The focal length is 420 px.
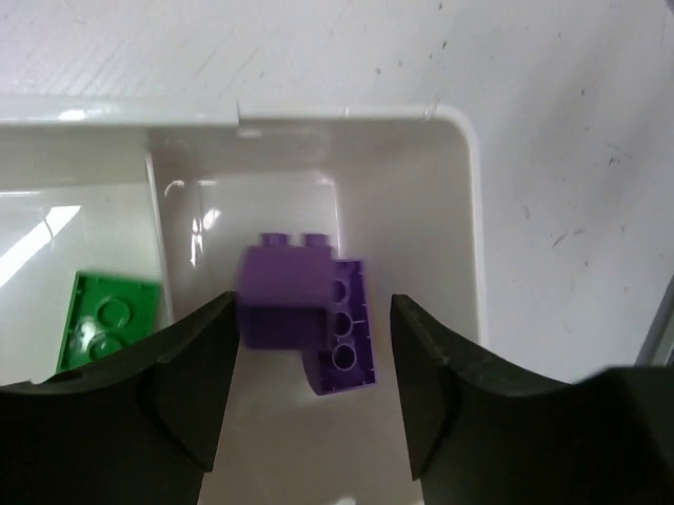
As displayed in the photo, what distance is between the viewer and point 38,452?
5.3cm

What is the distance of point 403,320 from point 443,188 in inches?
2.67

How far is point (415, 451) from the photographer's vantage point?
104 millimetres

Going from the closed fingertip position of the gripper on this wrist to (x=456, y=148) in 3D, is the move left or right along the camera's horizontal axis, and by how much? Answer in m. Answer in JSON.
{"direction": "right", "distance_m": 0.053}

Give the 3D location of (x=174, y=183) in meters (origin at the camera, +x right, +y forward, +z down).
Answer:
(-0.071, 0.190, -0.034)

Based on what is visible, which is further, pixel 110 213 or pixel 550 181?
pixel 550 181

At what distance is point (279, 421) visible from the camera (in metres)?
0.220

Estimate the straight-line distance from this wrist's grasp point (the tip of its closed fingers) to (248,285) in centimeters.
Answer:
2.5

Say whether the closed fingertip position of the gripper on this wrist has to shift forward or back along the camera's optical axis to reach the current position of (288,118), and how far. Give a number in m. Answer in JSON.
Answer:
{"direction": "back", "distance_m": 0.025}

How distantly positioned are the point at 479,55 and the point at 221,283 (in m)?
0.216

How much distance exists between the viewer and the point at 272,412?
0.218 meters

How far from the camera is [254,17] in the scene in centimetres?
20.6

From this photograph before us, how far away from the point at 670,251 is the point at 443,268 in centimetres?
32.0

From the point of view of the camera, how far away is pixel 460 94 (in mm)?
259

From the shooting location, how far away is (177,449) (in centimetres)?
9.1

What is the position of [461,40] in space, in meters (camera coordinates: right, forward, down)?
(0.083, 0.258, -0.136)

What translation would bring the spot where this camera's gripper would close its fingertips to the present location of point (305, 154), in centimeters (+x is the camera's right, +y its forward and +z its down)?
(-0.5, 3.2, -6.2)

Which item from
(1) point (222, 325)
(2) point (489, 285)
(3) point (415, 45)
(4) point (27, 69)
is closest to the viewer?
(1) point (222, 325)

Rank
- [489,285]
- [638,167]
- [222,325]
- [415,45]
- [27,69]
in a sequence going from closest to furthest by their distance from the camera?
[222,325] → [27,69] → [415,45] → [489,285] → [638,167]

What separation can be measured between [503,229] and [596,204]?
3.92 inches

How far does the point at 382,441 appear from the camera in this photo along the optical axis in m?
0.248

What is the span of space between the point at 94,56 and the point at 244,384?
0.548ft

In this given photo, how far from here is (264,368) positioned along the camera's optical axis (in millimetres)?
214

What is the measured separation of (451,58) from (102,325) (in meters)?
0.243

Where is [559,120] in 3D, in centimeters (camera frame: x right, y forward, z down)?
(16.7, 29.6, -9.8)

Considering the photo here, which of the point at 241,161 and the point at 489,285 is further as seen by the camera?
the point at 489,285

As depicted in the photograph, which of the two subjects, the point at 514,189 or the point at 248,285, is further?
the point at 514,189
